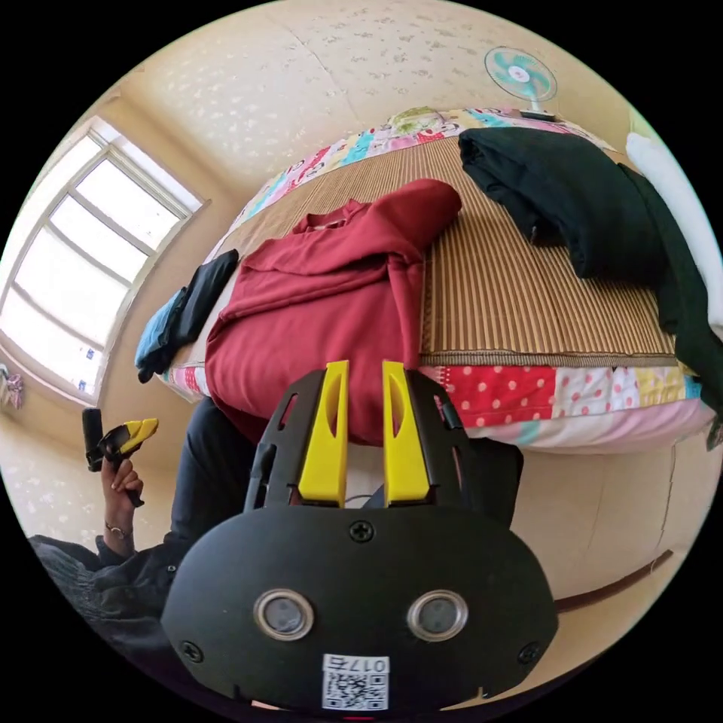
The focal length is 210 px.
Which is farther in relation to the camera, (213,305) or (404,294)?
(213,305)

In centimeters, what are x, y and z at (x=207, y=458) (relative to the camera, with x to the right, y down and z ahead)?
(-35.3, 21.0, 38.1)

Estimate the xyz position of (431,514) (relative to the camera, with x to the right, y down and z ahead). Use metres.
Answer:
(0.019, 0.040, 0.047)

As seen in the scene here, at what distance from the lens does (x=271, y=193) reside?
3.330 ft

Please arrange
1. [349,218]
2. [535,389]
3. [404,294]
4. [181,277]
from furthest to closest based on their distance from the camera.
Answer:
[181,277], [349,218], [404,294], [535,389]

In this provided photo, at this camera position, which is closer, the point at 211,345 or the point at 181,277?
the point at 211,345

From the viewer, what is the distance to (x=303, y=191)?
0.697 meters

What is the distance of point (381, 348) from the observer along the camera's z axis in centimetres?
23.9

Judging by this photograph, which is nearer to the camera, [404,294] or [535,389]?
[535,389]

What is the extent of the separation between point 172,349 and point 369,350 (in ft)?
2.885

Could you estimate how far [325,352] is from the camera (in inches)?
10.57

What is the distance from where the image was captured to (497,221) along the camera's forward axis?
0.246 meters

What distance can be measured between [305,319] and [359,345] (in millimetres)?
112

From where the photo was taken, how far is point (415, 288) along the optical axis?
9.05 inches

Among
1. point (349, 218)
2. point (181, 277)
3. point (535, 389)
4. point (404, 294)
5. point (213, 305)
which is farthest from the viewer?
point (181, 277)

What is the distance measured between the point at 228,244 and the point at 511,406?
4.470 feet

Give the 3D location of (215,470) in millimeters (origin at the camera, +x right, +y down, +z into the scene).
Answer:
(-332, 236, 377)

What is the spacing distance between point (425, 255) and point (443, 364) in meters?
0.175

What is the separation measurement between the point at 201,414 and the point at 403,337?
525 millimetres

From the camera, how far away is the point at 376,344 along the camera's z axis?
0.798ft

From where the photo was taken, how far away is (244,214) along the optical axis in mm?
1124

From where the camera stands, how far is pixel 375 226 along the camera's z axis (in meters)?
0.245

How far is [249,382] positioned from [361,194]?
552 millimetres
